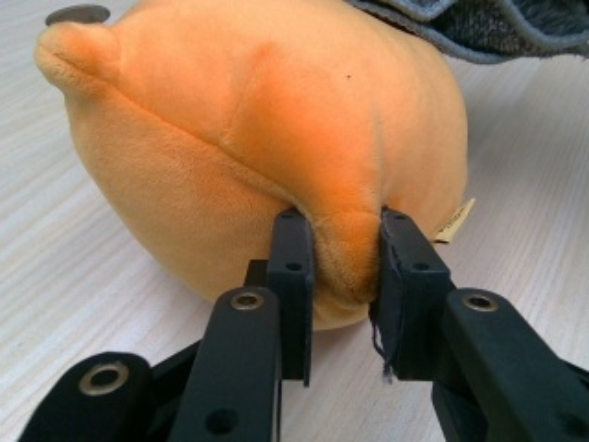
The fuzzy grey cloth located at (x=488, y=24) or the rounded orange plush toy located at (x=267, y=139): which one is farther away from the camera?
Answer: fuzzy grey cloth
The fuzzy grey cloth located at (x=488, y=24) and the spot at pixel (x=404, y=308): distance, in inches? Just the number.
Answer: 5.4
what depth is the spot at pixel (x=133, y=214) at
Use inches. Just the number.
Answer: 4.9
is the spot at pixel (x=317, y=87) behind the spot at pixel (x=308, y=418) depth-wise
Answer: no
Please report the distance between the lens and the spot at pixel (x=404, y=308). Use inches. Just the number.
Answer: 3.0
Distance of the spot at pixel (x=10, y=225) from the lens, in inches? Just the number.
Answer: 7.4
